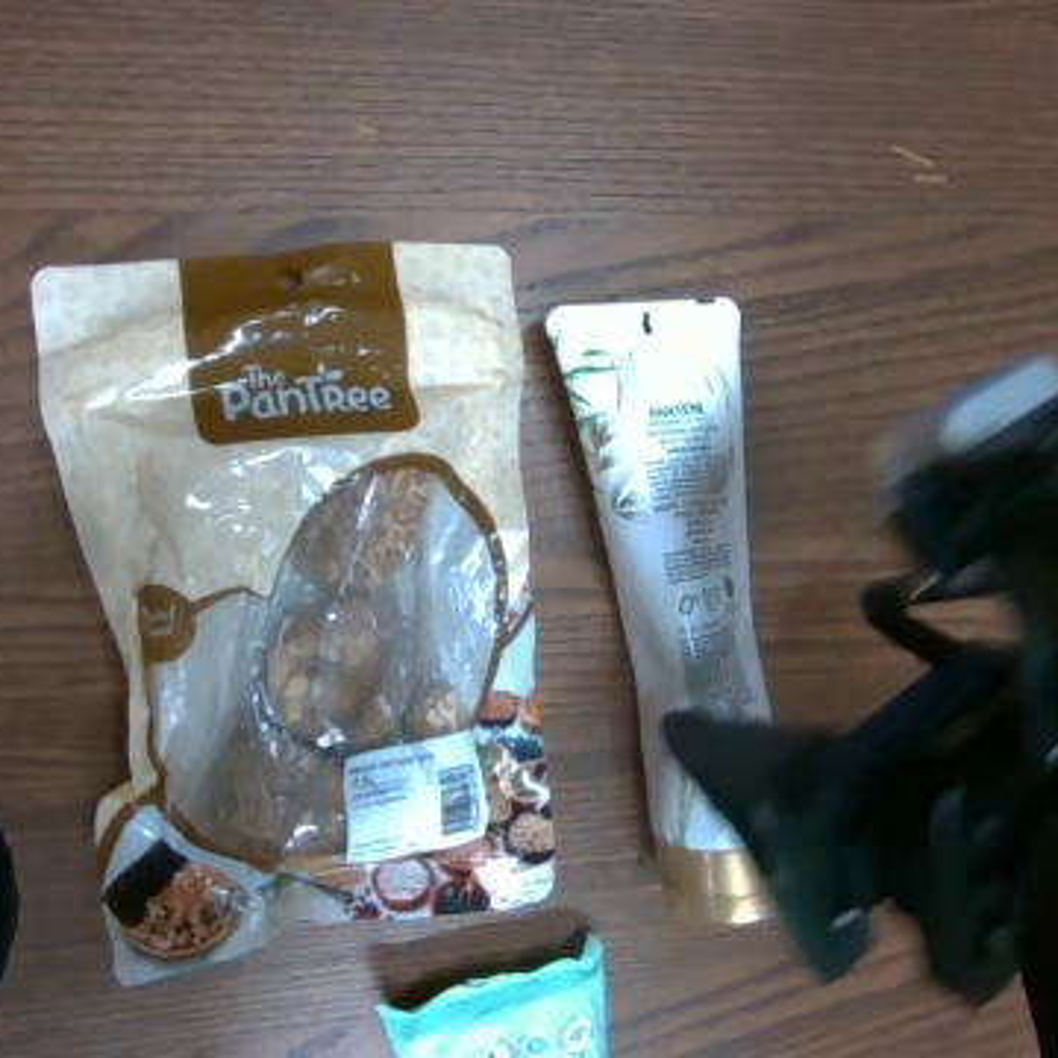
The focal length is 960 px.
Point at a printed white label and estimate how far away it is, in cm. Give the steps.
Pixel: (415, 783)
Edges: (347, 811), (480, 784)
Span in pixels = sqrt((480 - 347)^2 + (811 - 784)^2) = 136 px
Real span ≈ 4.5 cm
Depth = focal length * real span / span in pixels = 960 * 4.5 / 136 = 31.8 cm
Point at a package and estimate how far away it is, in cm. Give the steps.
Pixel: (283, 392)
Edges: (271, 255), (328, 920)
Span in pixels = sqrt((328 - 271)^2 + (920 - 255)^2) = 667 px
Real span ≈ 21.7 cm
Depth = focal length * real span / span in pixels = 960 * 21.7 / 667 = 31.2 cm
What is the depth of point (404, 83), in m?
0.33
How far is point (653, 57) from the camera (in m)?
0.35
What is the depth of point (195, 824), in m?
0.30
